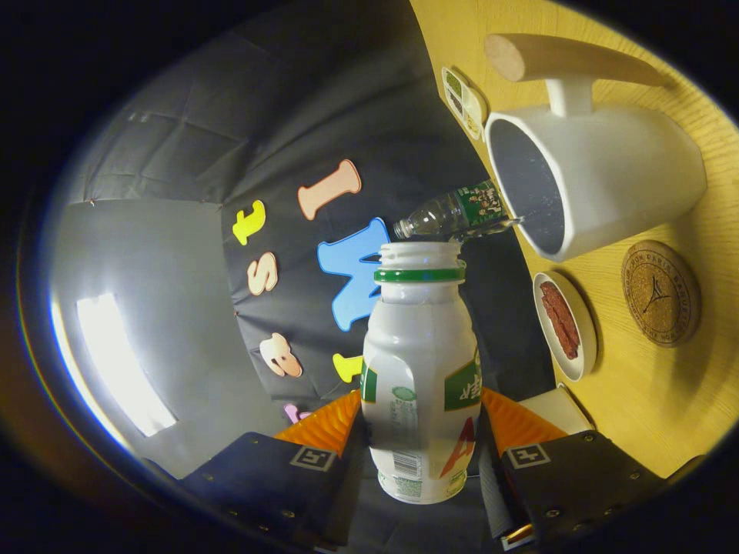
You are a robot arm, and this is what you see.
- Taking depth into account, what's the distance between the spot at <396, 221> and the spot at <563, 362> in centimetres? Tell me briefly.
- Roughly 65.8 centimetres.
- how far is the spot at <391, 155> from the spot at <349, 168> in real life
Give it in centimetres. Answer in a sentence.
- My estimate is 16.5 centimetres.
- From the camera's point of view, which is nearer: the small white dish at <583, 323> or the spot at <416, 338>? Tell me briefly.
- Should be the spot at <416, 338>.
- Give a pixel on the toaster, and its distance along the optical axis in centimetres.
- I don't see the toaster anywhere in the frame.
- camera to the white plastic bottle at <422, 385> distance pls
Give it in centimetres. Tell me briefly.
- Looks like 8.7 centimetres.
